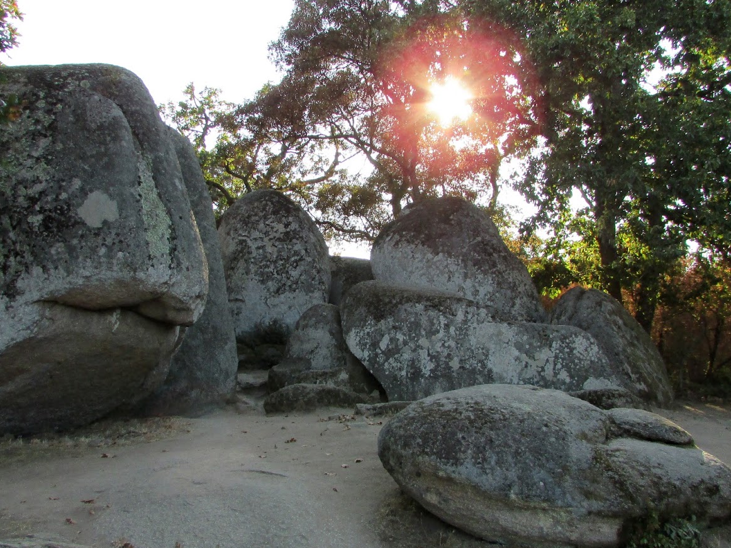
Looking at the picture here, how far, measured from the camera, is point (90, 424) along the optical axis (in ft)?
23.3

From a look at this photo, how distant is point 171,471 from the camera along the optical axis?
17.9 ft

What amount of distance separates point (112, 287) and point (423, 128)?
1016cm

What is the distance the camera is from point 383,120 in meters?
15.6

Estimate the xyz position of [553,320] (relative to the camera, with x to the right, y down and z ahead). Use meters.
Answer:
(2.83, 0.70, 10.25)

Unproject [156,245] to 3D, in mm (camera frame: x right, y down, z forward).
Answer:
(-1981, -269, 6418)

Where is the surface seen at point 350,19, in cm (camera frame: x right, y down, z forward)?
(-34, -560, 1487)

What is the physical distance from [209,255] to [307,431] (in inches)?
125

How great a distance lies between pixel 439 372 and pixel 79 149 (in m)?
4.95

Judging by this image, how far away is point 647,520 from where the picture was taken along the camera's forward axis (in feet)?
14.9

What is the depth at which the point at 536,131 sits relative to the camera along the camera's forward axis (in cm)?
1210

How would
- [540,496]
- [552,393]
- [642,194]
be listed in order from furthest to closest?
1. [642,194]
2. [552,393]
3. [540,496]

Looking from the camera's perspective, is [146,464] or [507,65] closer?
[146,464]

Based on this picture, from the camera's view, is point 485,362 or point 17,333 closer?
point 17,333

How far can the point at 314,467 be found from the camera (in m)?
5.80

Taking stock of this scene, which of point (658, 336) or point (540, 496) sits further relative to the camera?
point (658, 336)

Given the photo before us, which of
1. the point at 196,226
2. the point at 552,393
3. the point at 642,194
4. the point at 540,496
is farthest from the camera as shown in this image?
the point at 642,194

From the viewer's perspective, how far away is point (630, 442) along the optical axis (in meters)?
5.12

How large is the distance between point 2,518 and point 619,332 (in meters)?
7.78

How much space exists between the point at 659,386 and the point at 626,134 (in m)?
3.96

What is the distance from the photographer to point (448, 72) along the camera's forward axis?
1263cm

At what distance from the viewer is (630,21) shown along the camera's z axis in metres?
10.1

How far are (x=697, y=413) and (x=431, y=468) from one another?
623cm
